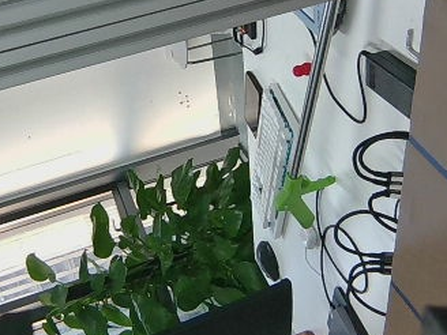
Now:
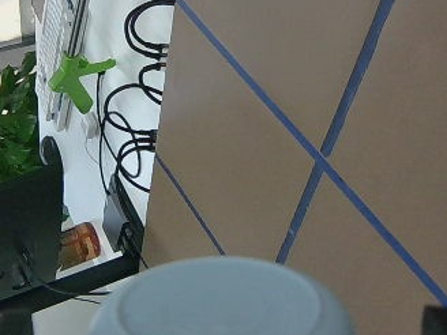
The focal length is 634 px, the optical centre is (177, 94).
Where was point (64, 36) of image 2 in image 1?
[282, 152]
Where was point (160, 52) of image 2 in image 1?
[389, 180]
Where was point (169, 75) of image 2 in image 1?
[403, 208]
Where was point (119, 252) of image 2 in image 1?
out of view
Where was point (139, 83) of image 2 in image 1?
[369, 210]
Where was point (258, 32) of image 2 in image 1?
out of view
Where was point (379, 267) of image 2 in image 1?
out of view
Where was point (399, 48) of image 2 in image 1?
out of view
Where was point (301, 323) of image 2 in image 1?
out of view
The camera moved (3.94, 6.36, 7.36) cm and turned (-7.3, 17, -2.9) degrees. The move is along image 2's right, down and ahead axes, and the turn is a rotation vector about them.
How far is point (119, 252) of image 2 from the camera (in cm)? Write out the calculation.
Match in image 1: out of view, so can't triangulate
Depth by eye ≈ 129.8 cm
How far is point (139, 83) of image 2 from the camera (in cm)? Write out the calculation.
Match in image 1: (369, 210)
Lens distortion: small
Without the rotation = (369, 210) rotated by (7.3, -17, 2.9) degrees = (170, 129)
Shift in y = 129 − 83 = 46 px
Pixels from centre = 129 − 94 = 35 px
Depth = (focal length × move down − pixels from centre × move ahead) ÷ shift = (634 × 6.36 − 35 × 7.36) ÷ 46 = (4032.24 − 257.6) ÷ 46 = 3774.64 ÷ 46 = 82.1 cm
